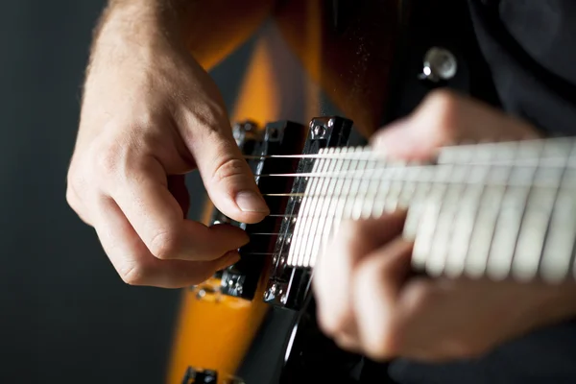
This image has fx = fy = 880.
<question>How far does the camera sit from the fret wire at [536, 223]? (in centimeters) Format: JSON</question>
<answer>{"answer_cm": 33.6}</answer>
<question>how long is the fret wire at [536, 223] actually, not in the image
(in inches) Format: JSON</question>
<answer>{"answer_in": 2.0}</answer>
